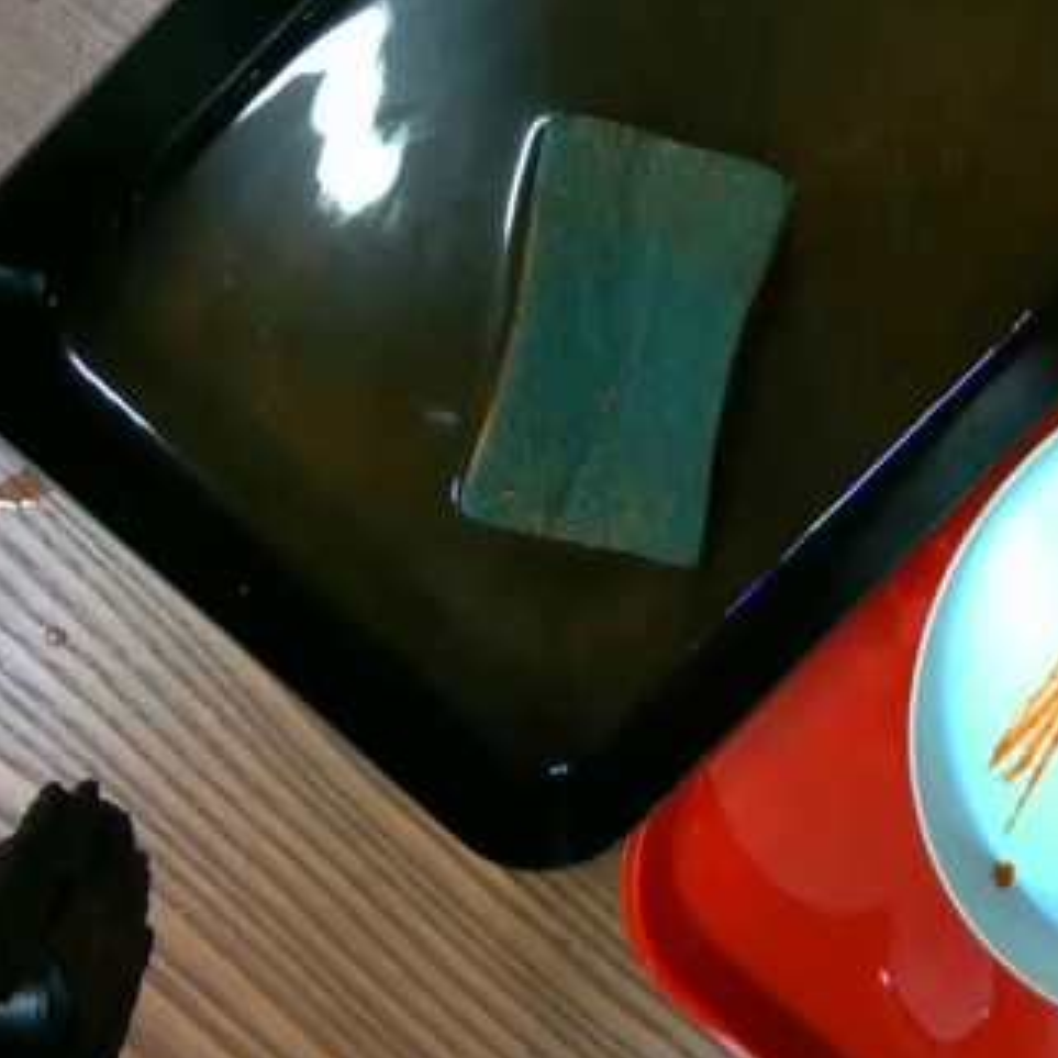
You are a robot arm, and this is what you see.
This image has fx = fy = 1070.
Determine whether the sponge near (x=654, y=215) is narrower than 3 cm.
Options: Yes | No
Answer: No
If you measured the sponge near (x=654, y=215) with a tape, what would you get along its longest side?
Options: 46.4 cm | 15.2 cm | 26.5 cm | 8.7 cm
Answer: 8.7 cm
